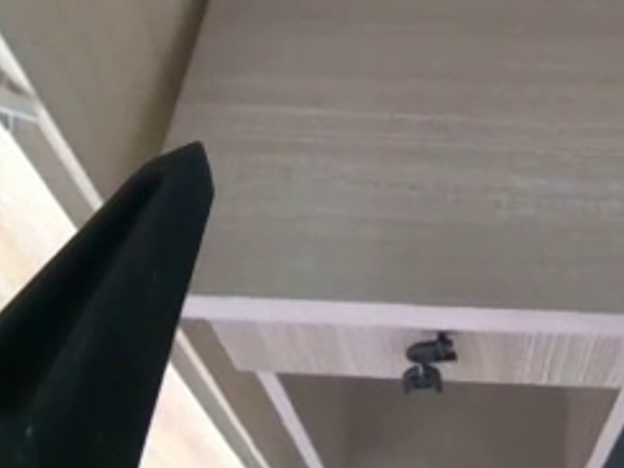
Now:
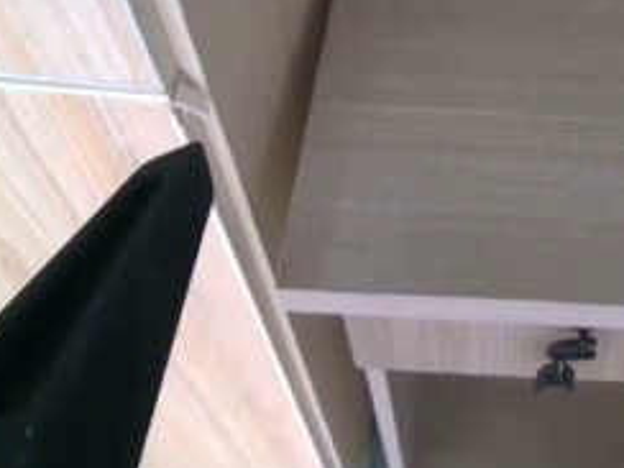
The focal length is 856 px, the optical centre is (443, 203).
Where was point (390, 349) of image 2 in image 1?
[264, 352]
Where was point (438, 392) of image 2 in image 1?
[366, 394]
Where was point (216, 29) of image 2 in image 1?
[43, 31]
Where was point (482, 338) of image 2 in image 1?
[351, 339]
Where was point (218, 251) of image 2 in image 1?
hidden
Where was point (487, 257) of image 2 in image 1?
[341, 257]
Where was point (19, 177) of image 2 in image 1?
out of view
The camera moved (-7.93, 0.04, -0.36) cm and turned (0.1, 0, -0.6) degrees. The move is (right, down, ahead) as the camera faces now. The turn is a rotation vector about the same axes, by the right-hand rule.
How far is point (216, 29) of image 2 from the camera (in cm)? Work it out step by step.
Same point in image 1: (43, 31)
Lens distortion: small
With the camera's turn undone = (43, 31) rotated by (-0.1, 0, 0.6) degrees = (45, 28)
Disparity in x = 45 - 216 = -171 px
Pixels from centre = 45 - 443 = -398 px
Depth = (focal length * move right - pixels from centre * move ahead) / disparity = (856 * (-7.93) - (-398) * (-0.36)) / (-171) = (-6788.08 - 143.28) / (-171) = -6931.36 / (-171) = 40.5 cm
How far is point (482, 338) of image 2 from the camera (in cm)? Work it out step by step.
Same point in image 1: (351, 339)
Lens distortion: small
With the camera's turn undone = (351, 339) rotated by (-0.1, 0, 0.6) degrees = (350, 340)
Disparity in x = 350 - 482 = -132 px
Pixels from centre = 350 - 443 = -93 px
Depth = (focal length * move right - pixels from centre * move ahead) / disparity = (856 * (-7.93) - (-93) * (-0.36)) / (-132) = (-6788.08 - 33.48) / (-132) = -6821.56 / (-132) = 51.7 cm
